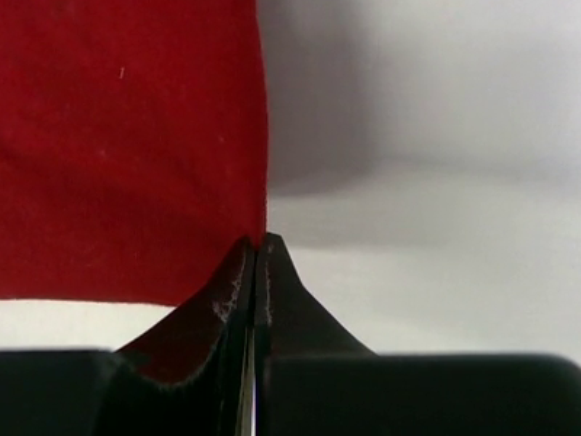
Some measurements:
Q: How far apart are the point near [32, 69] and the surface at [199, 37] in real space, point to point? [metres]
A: 0.061
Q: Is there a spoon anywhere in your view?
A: No, I don't see a spoon.
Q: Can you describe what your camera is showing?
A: My dark gripper is at the edge of a piece of red cloth lying on a white surface.
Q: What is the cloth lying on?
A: a white surface
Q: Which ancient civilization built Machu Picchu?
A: the Inca
